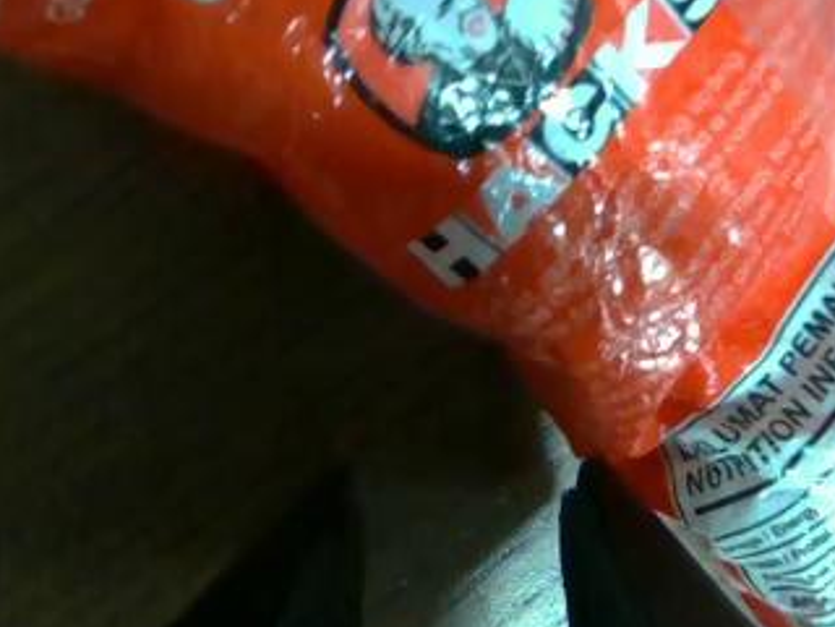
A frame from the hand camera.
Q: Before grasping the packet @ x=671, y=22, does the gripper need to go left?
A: no
